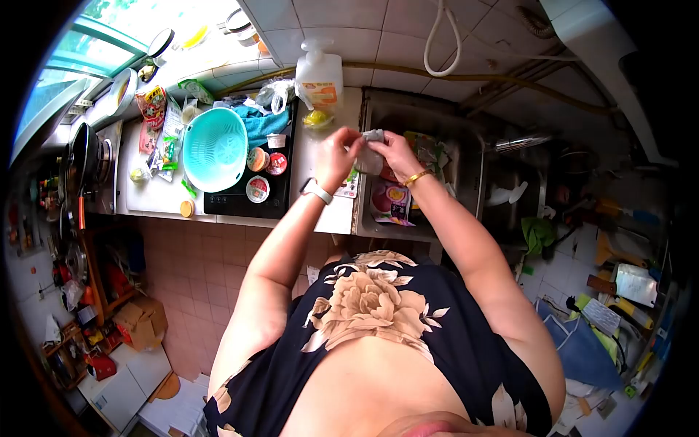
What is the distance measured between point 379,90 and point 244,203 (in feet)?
1.712

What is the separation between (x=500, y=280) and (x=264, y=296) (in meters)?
0.370

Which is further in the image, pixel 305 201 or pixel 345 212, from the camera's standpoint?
pixel 345 212

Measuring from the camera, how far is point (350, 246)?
4.410ft

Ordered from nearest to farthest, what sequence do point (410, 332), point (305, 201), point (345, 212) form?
point (410, 332) < point (305, 201) < point (345, 212)

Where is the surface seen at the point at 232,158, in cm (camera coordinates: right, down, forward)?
(-33.4, -21.3, 56.7)

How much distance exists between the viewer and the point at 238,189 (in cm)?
56.3

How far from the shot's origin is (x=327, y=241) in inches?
57.95

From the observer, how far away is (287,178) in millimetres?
576

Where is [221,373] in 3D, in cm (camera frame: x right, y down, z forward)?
(-14.4, 16.3, 18.8)

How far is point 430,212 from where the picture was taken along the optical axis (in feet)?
1.309

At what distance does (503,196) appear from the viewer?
0.597m

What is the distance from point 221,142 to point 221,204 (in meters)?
0.188

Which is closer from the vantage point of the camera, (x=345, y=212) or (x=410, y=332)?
(x=410, y=332)

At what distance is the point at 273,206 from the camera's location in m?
0.601

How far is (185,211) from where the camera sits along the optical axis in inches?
24.17

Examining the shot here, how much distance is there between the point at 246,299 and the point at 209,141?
19.81 inches

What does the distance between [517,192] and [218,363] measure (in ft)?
2.755

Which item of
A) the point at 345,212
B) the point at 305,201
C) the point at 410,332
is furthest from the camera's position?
the point at 345,212

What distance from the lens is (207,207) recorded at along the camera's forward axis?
1.998ft

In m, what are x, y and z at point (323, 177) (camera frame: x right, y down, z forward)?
(-0.044, -0.101, 0.405)

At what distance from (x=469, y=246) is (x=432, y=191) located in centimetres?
12.0

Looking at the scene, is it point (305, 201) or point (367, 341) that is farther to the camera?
point (305, 201)
